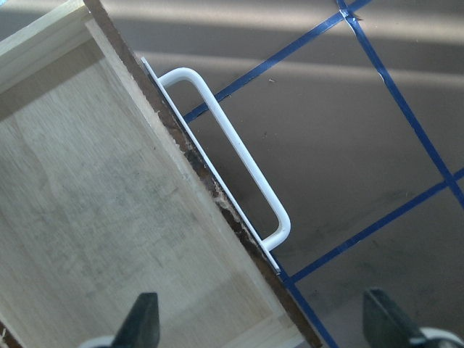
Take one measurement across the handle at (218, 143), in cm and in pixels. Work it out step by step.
Physical size: about 16.3 cm
Endpoints: (172, 70), (281, 242)
Size in the image = sqrt((281 - 172)^2 + (242 - 70)^2) = 204 px
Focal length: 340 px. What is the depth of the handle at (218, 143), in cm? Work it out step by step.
Distance from the camera = focal length * physical size / size in the image = 340 * 16.3 / 204 = 27.2 cm
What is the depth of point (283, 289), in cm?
25.0
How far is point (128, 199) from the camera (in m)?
0.302
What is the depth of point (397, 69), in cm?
39.8
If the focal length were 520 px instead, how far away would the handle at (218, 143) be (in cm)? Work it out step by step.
Distance from the camera = focal length * physical size / size in the image = 520 * 16.3 / 204 = 41.5 cm
